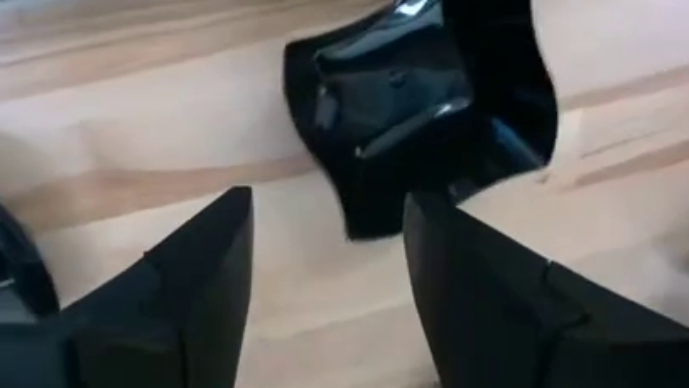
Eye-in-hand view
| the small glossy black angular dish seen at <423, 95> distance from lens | 19 cm |
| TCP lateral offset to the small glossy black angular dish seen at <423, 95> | 4 cm right |
